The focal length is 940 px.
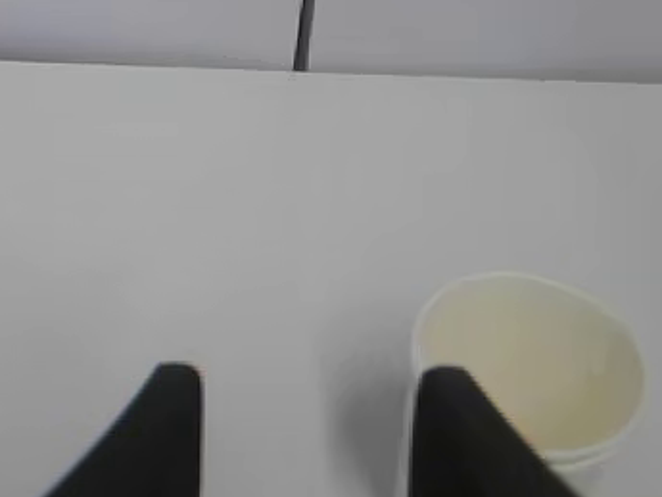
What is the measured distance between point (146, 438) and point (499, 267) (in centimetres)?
36.2

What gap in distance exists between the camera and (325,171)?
1.614ft

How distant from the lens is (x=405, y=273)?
17.13 inches

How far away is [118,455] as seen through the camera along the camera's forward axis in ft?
0.309

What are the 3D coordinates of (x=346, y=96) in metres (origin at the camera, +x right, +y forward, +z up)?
(0.009, 0.556, 0.090)

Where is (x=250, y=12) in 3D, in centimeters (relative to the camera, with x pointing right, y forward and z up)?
(-4.8, 55.6, 14.2)

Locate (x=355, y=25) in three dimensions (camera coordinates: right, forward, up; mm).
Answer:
(16, 571, 137)

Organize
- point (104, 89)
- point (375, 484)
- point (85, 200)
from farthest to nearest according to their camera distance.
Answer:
point (104, 89) > point (85, 200) > point (375, 484)

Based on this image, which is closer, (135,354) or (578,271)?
(135,354)

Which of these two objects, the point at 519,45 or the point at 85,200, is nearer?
the point at 85,200

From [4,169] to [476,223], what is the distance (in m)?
0.236

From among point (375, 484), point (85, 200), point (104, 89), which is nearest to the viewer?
point (375, 484)

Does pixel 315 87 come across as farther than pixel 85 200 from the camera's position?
Yes

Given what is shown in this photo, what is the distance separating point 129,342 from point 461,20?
0.313 m

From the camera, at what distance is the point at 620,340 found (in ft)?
0.964

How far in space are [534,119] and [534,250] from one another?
4.96 inches

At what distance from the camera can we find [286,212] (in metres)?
0.462

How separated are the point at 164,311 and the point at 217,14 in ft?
0.751

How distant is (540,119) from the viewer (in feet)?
1.830

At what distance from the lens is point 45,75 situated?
537 mm

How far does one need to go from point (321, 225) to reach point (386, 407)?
4.49 inches

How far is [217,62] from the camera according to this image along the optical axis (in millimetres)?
575

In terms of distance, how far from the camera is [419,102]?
0.559m
